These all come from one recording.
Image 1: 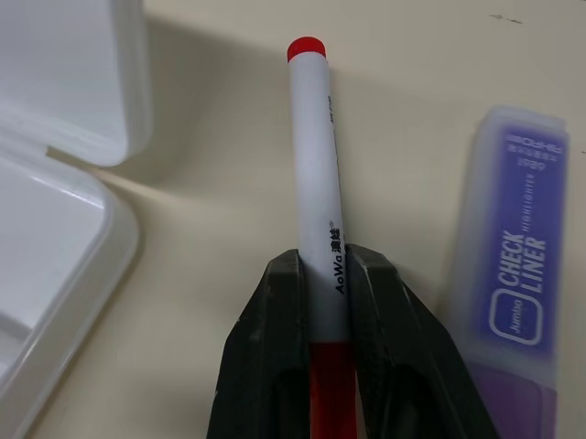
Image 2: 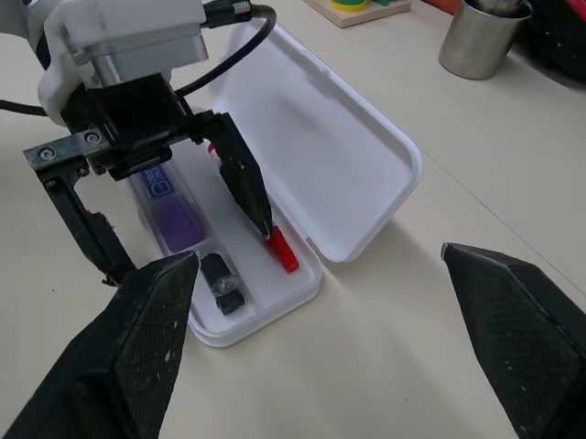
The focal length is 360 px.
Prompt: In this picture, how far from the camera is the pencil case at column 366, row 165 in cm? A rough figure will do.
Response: 22

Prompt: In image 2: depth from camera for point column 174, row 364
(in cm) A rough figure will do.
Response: 8

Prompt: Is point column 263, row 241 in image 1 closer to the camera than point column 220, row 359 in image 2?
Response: Yes

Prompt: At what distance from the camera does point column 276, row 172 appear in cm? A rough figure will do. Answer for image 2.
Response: 27

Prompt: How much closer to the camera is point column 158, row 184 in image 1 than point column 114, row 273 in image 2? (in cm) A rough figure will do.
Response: 5

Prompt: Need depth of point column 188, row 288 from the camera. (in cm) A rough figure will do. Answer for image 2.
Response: 10

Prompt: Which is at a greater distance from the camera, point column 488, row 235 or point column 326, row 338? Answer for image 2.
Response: point column 488, row 235

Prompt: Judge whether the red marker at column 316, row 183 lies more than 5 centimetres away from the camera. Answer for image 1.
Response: Yes

